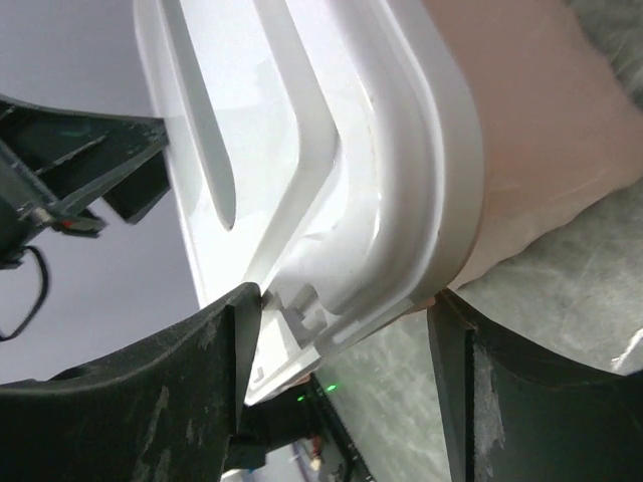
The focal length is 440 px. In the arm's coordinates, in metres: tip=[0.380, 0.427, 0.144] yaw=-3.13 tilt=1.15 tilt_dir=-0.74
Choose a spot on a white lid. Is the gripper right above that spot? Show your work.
White lid: pixel (326, 82)
Spot straight below the gripper: (344, 293)
Error right in the picture: about 0.036 m, after correcting for the viewing angle (in raw pixels, the point is left of the landing spot)
Error up in the picture: about 0.063 m
Picture right, in the arm's axes = (cos(yaw), sin(yaw)) = (cos(-3.13), sin(-3.13)) = (-1.000, -0.012)
Picture up, in the arm's axes = (-sin(yaw), cos(yaw)) = (0.012, -1.000)
Move = error right * picture right + error up * picture up = 0.036 * (-1.000, -0.012) + 0.063 * (0.012, -1.000) = (-0.035, -0.063) m
Target = tip + move = (0.380, 0.427) + (-0.035, -0.063) = (0.345, 0.364) m
Distance to move = sqrt((-0.035)^2 + (-0.063)^2) = 0.072 m
Lined up (within 0.02 m)? 0.072 >= 0.02, so no
